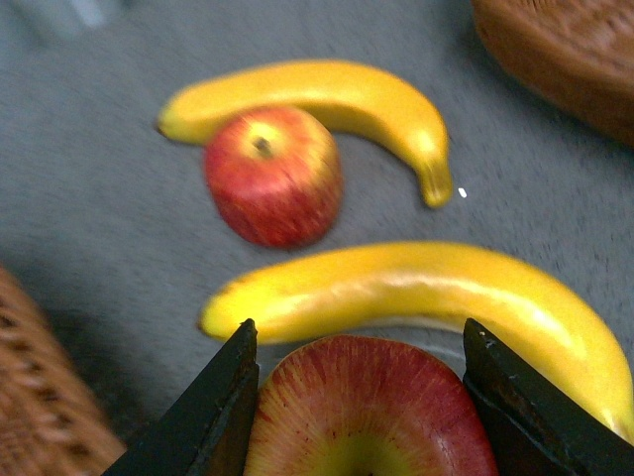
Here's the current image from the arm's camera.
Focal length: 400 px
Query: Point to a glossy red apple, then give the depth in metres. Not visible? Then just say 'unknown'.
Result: (369,417), 0.08 metres
